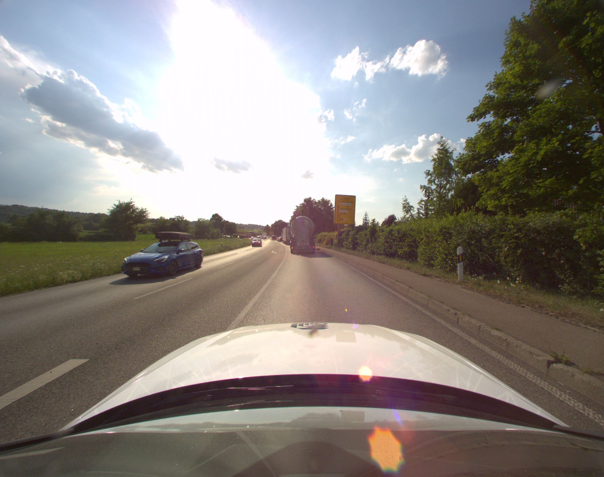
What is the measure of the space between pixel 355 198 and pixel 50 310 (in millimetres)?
26064

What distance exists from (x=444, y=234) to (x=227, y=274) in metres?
9.04

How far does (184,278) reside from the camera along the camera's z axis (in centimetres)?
877

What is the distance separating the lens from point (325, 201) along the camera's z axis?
5922 cm

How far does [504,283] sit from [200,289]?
8.85 metres

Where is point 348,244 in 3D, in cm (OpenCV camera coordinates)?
(442, 73, 2374)

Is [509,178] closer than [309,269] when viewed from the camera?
Yes

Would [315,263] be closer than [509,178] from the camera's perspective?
No

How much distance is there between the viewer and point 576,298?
15.3 ft

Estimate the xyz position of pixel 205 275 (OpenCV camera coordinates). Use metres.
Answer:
(-4.35, 1.62, 9.73)

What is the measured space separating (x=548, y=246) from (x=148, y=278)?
493 inches

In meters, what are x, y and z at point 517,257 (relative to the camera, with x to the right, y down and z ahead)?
(5.48, 0.51, 5.87)

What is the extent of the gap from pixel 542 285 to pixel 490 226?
185 cm

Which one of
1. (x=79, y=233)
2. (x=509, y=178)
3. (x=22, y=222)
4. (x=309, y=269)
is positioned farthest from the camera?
(x=79, y=233)

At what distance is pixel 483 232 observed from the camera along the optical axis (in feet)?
22.6

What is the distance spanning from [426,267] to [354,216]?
1778cm

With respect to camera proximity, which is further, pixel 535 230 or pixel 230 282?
pixel 230 282

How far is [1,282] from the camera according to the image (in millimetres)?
6691

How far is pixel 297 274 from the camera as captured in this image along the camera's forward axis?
9873 millimetres

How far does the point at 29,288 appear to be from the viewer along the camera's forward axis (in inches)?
281

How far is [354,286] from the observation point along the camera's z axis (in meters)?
7.21

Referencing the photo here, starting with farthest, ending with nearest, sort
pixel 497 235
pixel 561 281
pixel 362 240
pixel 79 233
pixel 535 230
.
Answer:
pixel 79 233 → pixel 362 240 → pixel 497 235 → pixel 535 230 → pixel 561 281

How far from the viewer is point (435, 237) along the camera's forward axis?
9201mm
